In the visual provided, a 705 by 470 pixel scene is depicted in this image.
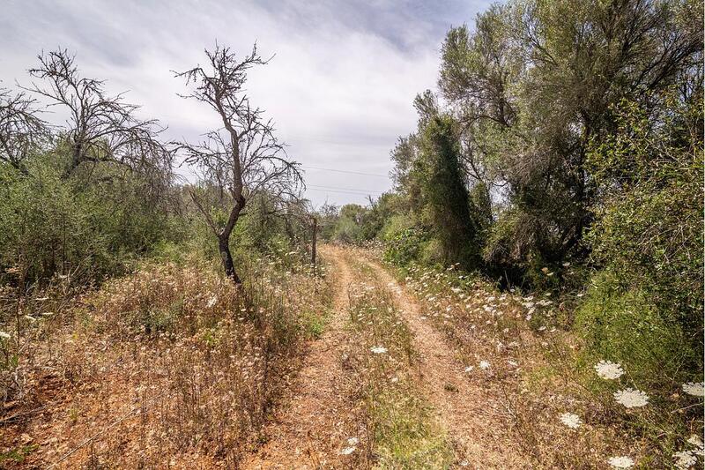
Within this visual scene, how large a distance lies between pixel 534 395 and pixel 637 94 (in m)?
7.65

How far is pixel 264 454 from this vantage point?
141 inches

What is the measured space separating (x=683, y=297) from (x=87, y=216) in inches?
459

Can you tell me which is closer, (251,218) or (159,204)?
(159,204)

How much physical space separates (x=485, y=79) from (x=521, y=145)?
4414 millimetres

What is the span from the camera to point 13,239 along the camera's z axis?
276 inches

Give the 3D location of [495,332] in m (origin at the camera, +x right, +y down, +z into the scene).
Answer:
(3.08, 2.10, 6.70)

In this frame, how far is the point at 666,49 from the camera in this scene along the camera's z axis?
770 cm

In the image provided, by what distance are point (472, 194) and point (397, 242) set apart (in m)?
6.14

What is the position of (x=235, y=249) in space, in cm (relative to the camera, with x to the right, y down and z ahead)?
(-432, 55, 1152)

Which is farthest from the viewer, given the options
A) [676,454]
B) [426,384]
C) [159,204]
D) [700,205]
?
[159,204]

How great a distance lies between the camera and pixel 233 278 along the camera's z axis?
7594 millimetres

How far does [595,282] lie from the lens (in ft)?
16.3

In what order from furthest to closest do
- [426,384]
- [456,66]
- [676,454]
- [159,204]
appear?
[456,66] → [159,204] → [426,384] → [676,454]

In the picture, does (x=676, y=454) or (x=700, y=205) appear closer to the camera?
(x=676, y=454)

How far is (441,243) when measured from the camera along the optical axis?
45.0 feet

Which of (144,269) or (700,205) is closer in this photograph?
(700,205)

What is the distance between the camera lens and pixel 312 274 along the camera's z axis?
40.7ft

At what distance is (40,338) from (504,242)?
1238 cm

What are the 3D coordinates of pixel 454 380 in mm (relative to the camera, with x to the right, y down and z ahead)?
(1745, 2493, 5340)

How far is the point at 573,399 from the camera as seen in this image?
430cm

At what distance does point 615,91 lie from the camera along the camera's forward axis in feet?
25.6

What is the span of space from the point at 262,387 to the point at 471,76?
13351 mm
